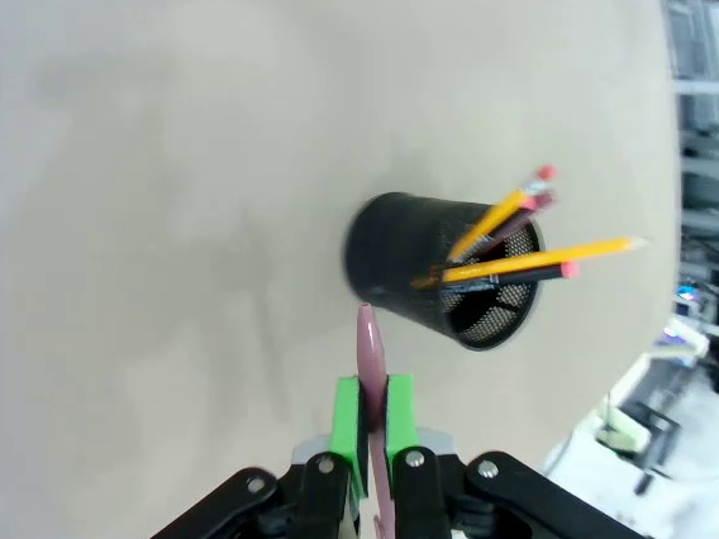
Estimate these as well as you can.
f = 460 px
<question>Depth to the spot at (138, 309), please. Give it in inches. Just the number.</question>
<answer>9</answer>
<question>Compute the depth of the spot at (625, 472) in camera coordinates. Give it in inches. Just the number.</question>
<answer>26</answer>
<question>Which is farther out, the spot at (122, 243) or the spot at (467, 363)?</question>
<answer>spot at (467, 363)</answer>
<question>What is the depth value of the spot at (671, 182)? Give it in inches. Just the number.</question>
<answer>22</answer>
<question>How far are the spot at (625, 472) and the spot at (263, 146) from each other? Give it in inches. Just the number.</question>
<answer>31</answer>
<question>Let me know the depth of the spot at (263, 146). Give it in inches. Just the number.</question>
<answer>10</answer>
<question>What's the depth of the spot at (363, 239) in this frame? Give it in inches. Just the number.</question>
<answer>11</answer>
